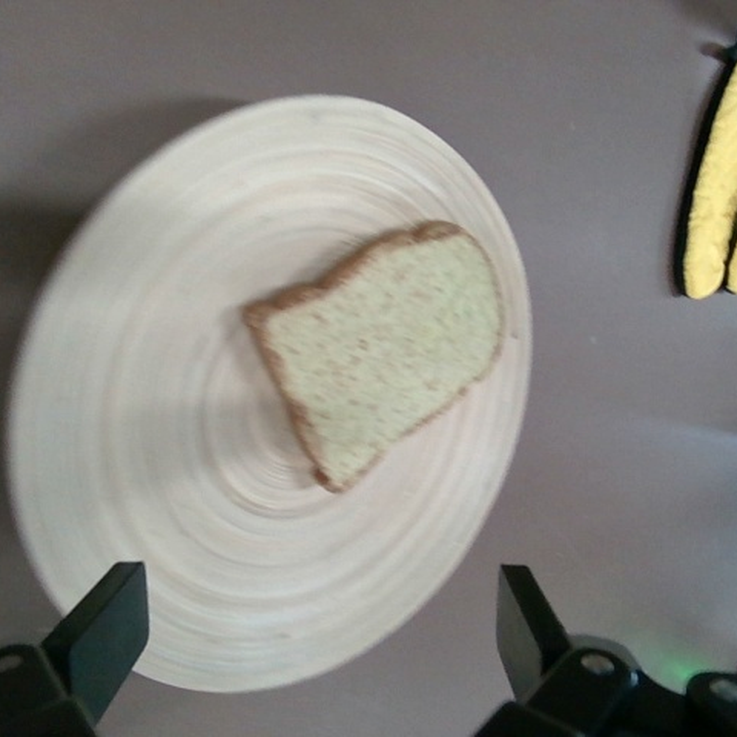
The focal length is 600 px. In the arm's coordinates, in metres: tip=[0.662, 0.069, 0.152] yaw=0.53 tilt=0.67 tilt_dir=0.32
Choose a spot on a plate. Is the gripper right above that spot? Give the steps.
Plate: pixel (155, 453)
Going straight down, the gripper lands at: (150, 463)
Error right in the picture ~ 0.003 m
Error up in the picture ~ 0.003 m
Picture right, in the arm's axes = (cos(yaw), sin(yaw)) = (cos(0.53), sin(0.53)) = (0.863, 0.506)
Picture up, in the arm's axes = (-sin(yaw), cos(yaw)) = (-0.506, 0.863)
Move = error right * picture right + error up * picture up = 0.003 * (0.863, 0.506) + 0.003 * (-0.506, 0.863) = (0.001, 0.004) m
Target = tip + move = (0.662, 0.069) + (0.001, 0.004) = (0.663, 0.073) m
Length of the move = sqrt(0.001**2 + 0.004**2) = 0.004 m
Lined up (within 0.02 m)? 0.004 < 0.02, so yes
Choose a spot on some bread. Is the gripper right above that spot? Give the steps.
Bread: pixel (370, 349)
Going straight down, the gripper lands at: (150, 463)
Error right in the picture ~ 0.114 m
Error up in the picture ~ 0.041 m
Picture right, in the arm's axes = (cos(yaw), sin(yaw)) = (cos(0.53), sin(0.53)) = (0.863, 0.506)
Picture up, in the arm's axes = (-sin(yaw), cos(yaw)) = (-0.506, 0.863)
Move = error right * picture right + error up * picture up = 0.114 * (0.863, 0.506) + 0.041 * (-0.506, 0.863) = (0.078, 0.093) m
Target = tip + move = (0.662, 0.069) + (0.078, 0.093) = (0.740, 0.162) m
Length of the move = sqrt(0.078**2 + 0.093**2) = 0.121 m
Lined up (within 0.02 m)? 0.121 >= 0.02, so no
